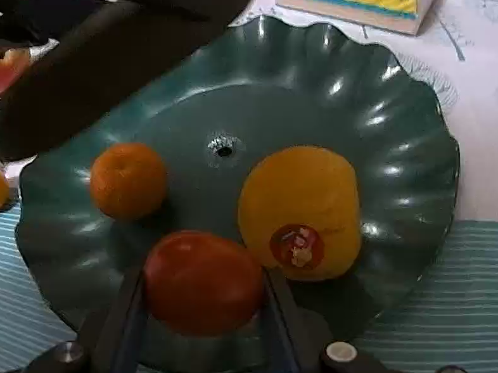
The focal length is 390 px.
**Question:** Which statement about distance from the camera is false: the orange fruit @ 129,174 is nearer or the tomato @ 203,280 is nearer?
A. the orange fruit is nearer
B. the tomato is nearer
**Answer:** A

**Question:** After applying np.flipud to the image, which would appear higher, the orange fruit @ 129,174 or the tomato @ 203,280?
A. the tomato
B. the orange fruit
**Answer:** A

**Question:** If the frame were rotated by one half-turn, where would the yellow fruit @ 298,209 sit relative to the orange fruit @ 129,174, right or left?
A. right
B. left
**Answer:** B

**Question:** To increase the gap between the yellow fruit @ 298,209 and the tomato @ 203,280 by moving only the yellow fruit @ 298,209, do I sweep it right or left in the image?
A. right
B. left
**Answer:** A

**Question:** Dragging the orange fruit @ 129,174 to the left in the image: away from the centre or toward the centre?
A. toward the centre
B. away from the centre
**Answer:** B

